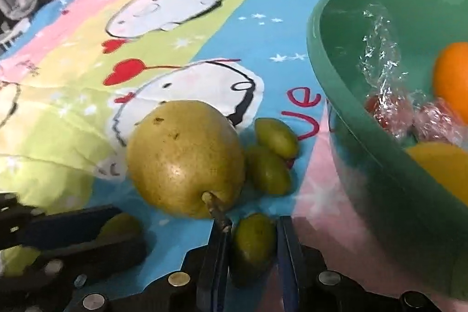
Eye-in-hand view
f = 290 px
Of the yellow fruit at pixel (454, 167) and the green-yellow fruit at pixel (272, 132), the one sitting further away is the green-yellow fruit.
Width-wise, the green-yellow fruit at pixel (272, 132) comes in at 1.7 cm.
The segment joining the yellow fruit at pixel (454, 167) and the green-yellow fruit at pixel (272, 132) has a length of 9.5 cm.
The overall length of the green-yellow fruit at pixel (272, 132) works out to 2.9 cm.
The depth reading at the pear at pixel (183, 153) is 10.5 cm.
